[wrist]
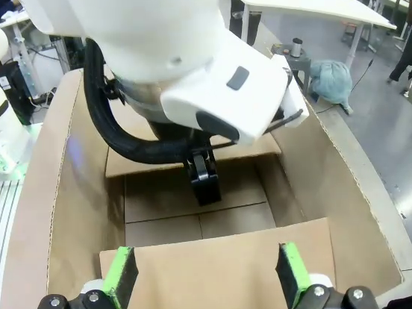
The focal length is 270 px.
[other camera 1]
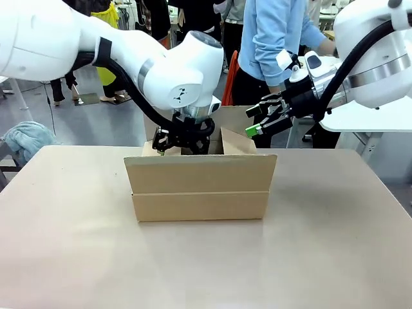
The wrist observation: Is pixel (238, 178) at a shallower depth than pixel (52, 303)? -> No.
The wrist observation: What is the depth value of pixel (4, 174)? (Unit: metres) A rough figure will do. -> 0.47
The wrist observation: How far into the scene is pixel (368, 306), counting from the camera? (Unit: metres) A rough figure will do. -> 0.08
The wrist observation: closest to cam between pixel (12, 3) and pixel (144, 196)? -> pixel (144, 196)
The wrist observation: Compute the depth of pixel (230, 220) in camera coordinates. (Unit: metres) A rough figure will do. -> 0.41
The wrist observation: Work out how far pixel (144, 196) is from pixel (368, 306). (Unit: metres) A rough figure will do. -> 0.40
